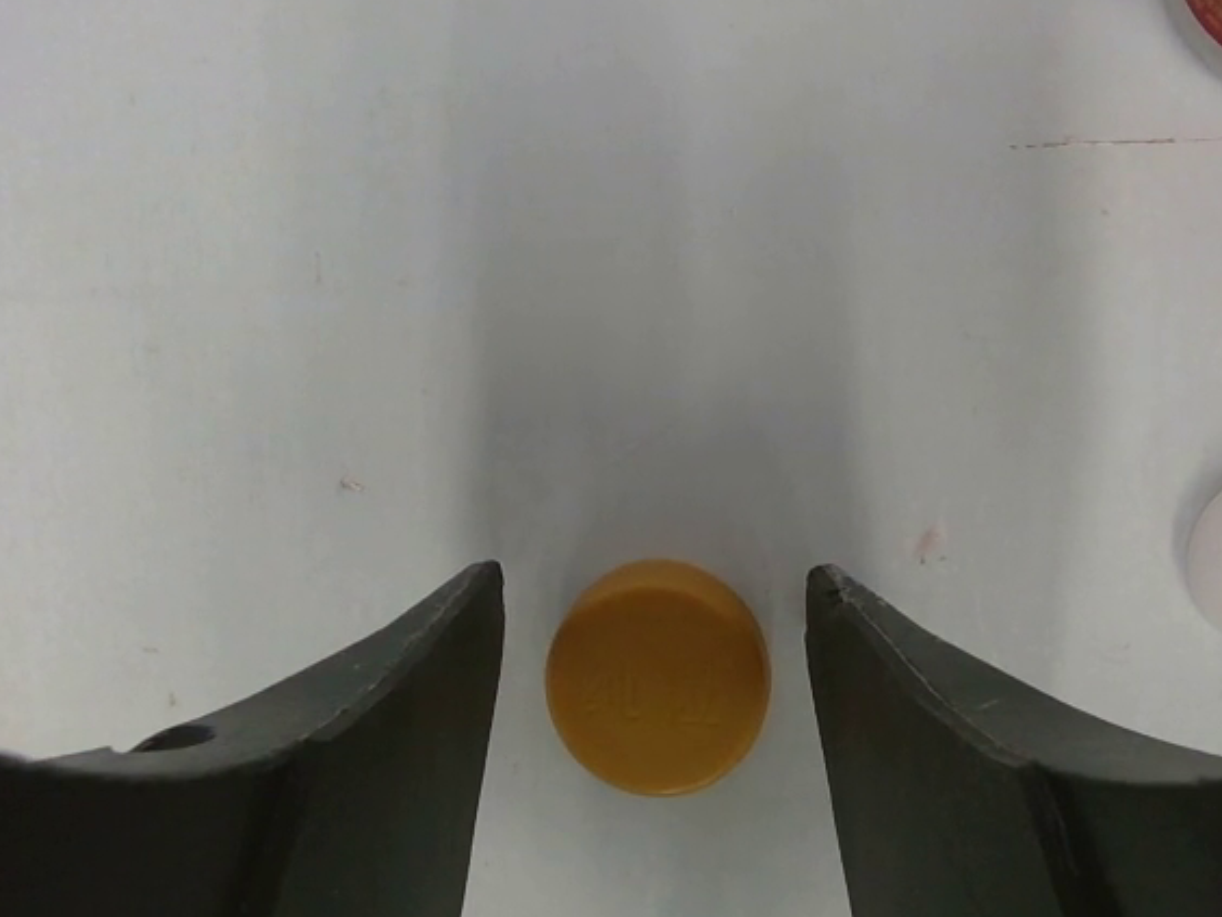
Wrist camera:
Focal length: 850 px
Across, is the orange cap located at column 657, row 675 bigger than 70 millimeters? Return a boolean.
False
